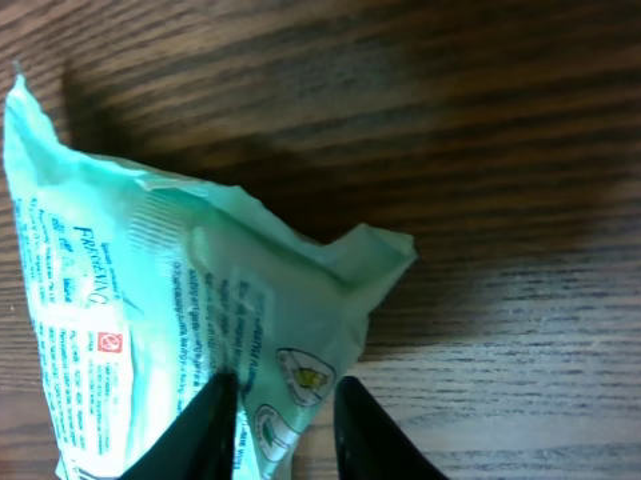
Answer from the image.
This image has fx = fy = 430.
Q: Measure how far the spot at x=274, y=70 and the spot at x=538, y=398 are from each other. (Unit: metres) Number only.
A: 0.086
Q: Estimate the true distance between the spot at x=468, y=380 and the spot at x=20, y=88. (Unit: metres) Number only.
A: 0.116
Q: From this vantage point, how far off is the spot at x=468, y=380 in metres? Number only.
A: 0.098
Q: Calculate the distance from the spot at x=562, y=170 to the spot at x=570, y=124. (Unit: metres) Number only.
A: 0.007
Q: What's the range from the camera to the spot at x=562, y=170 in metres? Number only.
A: 0.072
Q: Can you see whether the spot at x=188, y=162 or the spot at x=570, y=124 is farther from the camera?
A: spot at x=188, y=162
